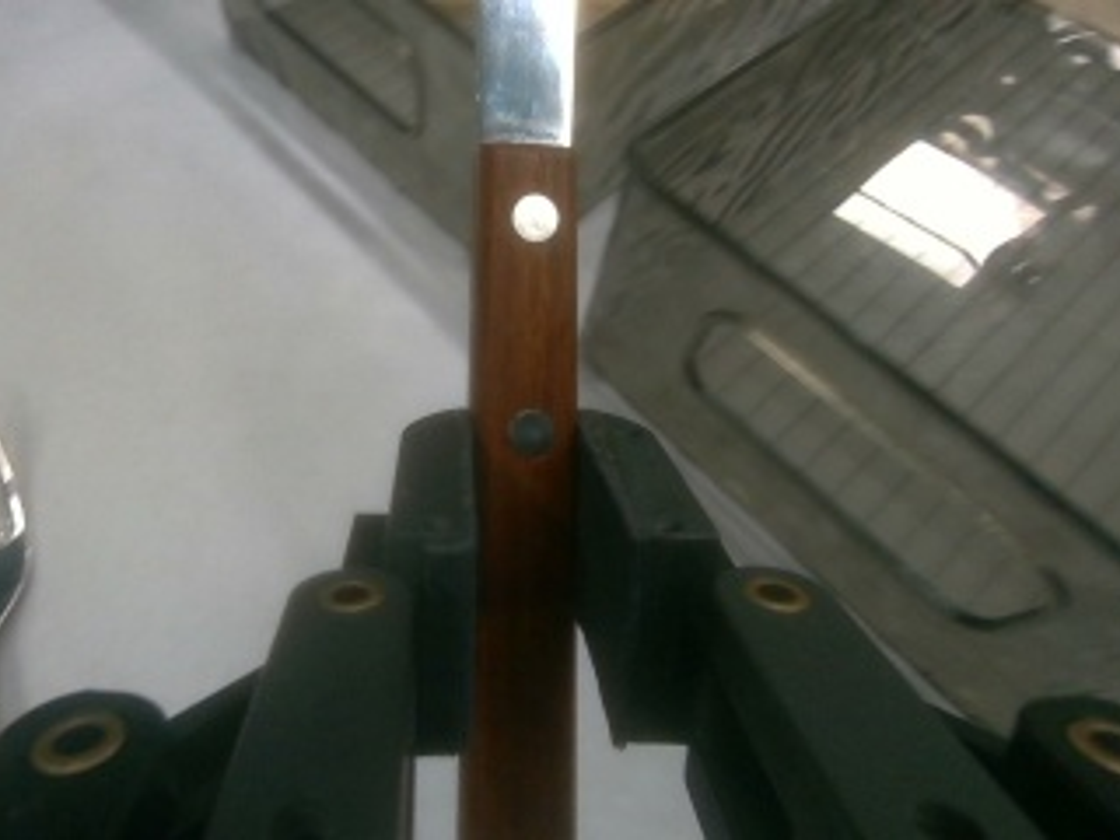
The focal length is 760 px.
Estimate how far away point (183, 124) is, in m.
0.265
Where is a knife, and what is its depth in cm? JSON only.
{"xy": [523, 351], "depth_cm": 8.7}
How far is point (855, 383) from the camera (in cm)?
22.1
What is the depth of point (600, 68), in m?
0.190
